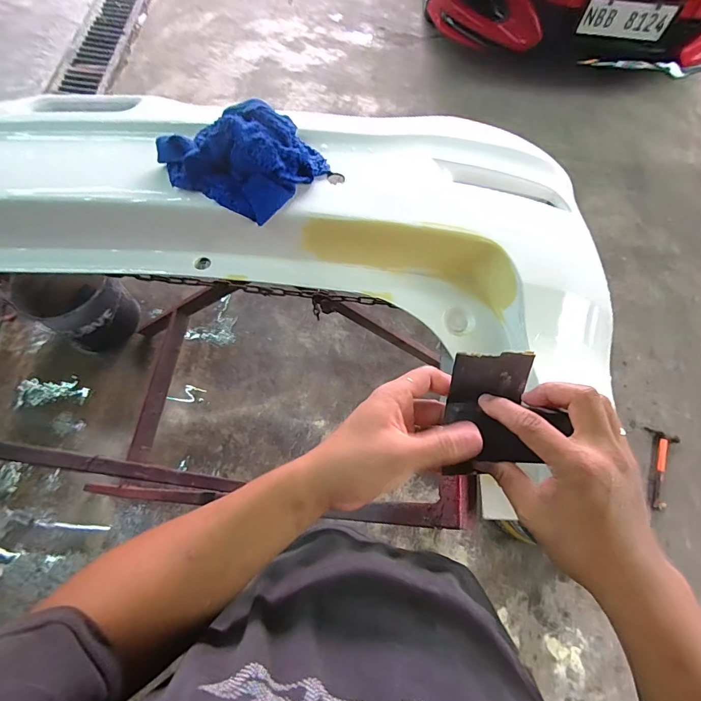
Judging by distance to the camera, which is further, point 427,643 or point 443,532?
point 443,532

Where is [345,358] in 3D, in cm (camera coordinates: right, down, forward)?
(-2.2, 3.4, 159.6)

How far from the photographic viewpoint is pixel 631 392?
1469 mm

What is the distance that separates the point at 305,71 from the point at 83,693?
2.853 meters

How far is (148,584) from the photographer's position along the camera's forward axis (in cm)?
28.1

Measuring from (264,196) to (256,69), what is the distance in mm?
2377

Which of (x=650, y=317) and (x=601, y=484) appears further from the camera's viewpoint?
(x=650, y=317)

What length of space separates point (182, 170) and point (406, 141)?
29.6 centimetres

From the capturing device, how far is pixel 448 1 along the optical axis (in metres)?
2.190

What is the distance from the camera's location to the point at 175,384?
1473 mm

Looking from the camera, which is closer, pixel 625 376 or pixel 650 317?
pixel 625 376

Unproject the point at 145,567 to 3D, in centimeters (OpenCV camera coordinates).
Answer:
(-15.0, 15.8, 28.6)

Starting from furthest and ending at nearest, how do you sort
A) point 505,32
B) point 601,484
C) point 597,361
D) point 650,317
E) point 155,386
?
point 505,32
point 650,317
point 155,386
point 597,361
point 601,484

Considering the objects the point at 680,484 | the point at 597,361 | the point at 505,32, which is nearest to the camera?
the point at 597,361

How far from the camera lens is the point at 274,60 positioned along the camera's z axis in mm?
2382

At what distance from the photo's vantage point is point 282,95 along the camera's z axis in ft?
7.093

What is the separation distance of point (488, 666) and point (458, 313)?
1.182 ft

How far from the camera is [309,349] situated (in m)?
1.569

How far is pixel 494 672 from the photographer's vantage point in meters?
0.268

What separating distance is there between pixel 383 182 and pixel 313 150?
10.0 cm

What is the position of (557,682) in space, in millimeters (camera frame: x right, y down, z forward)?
(611, 982, 1157)

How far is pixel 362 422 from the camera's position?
1.015 ft

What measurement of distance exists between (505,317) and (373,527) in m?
1.029
